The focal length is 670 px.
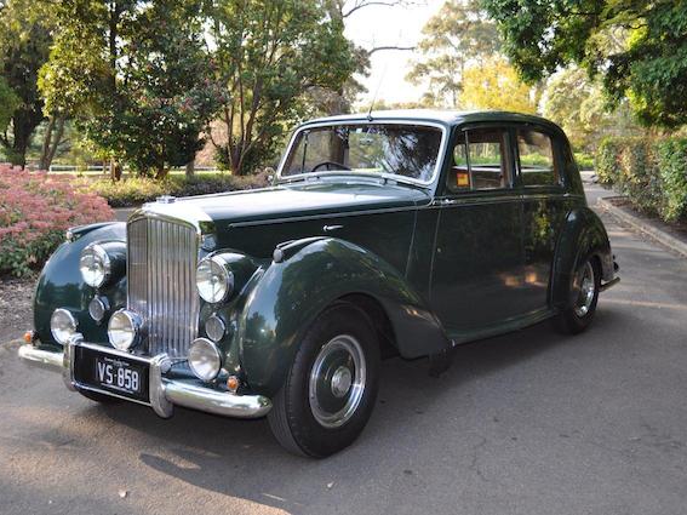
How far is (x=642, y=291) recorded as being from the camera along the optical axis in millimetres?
7645

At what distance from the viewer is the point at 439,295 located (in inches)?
174

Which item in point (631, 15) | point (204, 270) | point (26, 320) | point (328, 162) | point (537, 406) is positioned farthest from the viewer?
point (631, 15)

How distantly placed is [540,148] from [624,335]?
1.81 m

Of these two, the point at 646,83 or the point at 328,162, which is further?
the point at 646,83

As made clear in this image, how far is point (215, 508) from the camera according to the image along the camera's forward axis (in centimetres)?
297

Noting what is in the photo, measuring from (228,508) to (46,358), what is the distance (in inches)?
56.1

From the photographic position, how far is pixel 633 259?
386 inches

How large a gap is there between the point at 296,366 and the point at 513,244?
2.37 meters

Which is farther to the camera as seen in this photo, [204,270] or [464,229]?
[464,229]

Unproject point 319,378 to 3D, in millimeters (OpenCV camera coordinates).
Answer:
(-123, 616, 3394)

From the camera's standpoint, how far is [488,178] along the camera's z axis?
4837mm

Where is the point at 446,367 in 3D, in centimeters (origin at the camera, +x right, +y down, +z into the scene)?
(66, 71, 430)

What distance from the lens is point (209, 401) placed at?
9.94ft

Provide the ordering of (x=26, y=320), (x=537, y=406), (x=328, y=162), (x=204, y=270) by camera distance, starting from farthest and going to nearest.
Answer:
(x=26, y=320) > (x=328, y=162) > (x=537, y=406) > (x=204, y=270)

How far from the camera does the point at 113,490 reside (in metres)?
3.13

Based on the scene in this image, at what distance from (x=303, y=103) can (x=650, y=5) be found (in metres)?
11.5

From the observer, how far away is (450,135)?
4.46 meters

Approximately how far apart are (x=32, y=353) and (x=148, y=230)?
96 centimetres

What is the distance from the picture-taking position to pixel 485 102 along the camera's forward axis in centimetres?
3535

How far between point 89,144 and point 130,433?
14569mm

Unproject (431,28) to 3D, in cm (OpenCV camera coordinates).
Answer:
(685, -1774, 5172)

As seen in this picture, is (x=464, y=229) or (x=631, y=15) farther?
(x=631, y=15)
